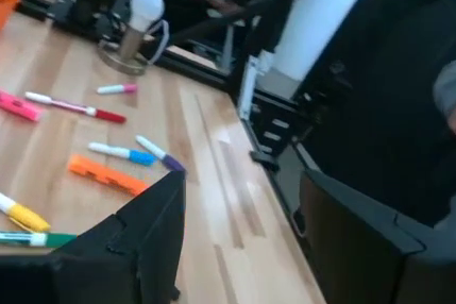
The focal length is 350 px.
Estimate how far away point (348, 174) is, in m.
2.524
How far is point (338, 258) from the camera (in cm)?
8.2
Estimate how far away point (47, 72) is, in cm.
52.8
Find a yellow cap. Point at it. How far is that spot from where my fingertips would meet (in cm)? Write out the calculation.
Where the fingertips would meet: pixel (246, 188), depth ≈ 11.0 cm
Yellow cap: pixel (24, 218), depth ≈ 30.3 cm
Forward = object depth - fingertip depth = 30.3 - 11.0 = 19.3 cm
Right of the fingertips ≈ -17.8 cm
Down from the fingertips ≈ 6.1 cm
Straight-line distance = √(forward² + right² + down²) = √(19.3² + (-17.8)² + 6.1²) = 27.0 cm
